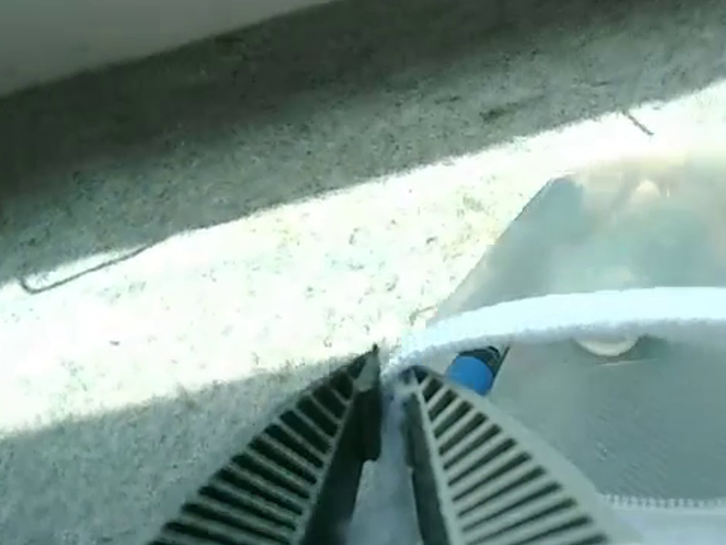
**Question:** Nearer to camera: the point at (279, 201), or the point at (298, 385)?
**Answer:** point at (298, 385)

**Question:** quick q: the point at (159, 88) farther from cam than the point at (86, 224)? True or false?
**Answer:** True.

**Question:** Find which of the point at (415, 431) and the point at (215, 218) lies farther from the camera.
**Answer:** point at (215, 218)

